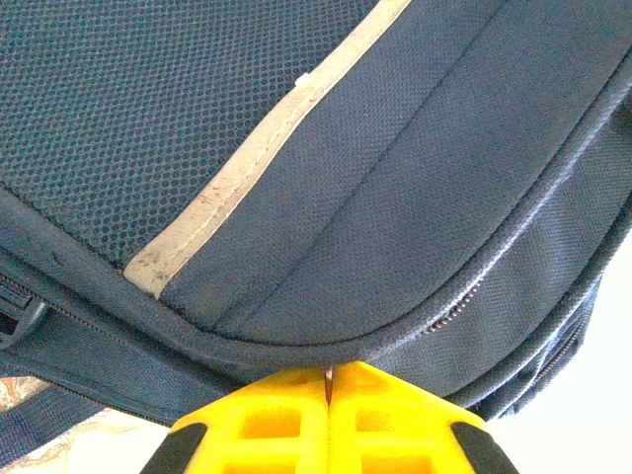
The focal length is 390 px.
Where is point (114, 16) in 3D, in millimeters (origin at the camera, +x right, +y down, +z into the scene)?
(-48, -51, 89)

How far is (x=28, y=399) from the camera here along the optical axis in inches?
7.63

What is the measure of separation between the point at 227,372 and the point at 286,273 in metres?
0.02

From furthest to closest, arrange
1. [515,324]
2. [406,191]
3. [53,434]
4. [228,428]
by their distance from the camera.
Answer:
[53,434], [515,324], [406,191], [228,428]

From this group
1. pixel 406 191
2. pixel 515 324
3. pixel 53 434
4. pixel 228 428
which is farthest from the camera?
pixel 53 434

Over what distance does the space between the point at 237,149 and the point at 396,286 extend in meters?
0.04

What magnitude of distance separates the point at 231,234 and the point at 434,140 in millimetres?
51

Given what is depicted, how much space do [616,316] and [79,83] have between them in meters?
0.35

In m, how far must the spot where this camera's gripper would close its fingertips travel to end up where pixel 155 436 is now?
0.16

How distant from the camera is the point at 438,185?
86 mm

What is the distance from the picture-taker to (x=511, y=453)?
0.831 ft

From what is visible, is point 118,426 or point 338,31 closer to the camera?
point 338,31

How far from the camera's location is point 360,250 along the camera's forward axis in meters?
0.08

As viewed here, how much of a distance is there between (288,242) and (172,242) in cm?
2.3

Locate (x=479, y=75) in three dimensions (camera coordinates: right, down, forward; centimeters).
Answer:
(3.9, -4.0, 9.6)

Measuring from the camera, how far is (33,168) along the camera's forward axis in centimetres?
8.1

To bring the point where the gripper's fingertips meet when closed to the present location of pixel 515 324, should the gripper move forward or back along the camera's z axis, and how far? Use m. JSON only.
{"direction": "forward", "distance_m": 0.028}

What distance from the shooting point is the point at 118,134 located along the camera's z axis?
0.269 feet

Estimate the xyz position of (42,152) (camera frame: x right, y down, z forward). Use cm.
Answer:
(-5.9, -1.8, 8.2)

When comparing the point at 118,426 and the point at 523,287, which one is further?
the point at 118,426

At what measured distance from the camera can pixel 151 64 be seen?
8.7cm

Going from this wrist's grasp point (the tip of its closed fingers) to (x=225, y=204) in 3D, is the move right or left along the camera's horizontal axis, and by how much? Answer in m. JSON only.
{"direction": "left", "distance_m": 0.021}

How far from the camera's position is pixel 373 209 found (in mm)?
84

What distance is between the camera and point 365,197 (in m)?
0.09

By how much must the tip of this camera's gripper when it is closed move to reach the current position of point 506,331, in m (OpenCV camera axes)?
(0.057, -0.006, 0.027)

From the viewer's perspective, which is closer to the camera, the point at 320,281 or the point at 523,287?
the point at 320,281
